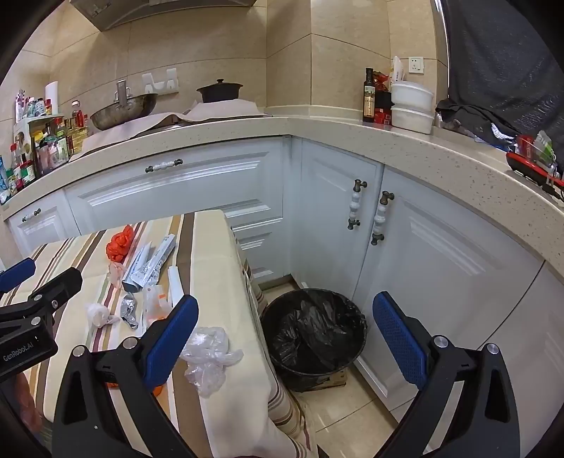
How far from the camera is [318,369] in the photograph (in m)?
0.447

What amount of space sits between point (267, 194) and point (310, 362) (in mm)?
565

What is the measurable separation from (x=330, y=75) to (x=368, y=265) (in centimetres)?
72.0

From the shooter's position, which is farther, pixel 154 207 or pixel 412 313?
pixel 154 207

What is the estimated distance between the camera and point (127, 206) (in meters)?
0.558

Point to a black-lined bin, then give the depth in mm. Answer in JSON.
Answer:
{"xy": [314, 338], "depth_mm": 548}

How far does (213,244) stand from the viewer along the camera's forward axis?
16.28 inches

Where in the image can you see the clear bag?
(208,352)

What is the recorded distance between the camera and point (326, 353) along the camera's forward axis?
0.493 m

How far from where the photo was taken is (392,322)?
8.5cm

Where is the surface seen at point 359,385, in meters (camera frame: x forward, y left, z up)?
(0.628, -0.276, -0.555)

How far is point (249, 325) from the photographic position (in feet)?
0.873

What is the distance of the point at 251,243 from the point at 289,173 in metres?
0.310

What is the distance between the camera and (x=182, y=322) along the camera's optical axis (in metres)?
0.086

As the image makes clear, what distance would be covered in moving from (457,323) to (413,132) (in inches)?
25.94

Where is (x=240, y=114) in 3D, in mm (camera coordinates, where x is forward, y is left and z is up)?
(664, 156, 429)

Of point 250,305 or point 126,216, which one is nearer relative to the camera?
point 250,305

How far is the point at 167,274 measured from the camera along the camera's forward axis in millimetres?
332

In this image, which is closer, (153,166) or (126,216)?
(153,166)
